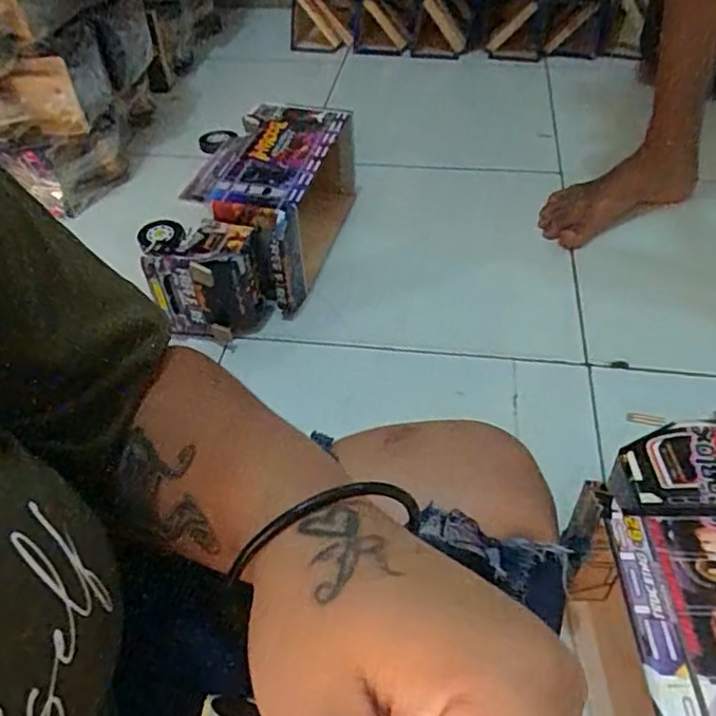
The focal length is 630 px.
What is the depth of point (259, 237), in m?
0.71
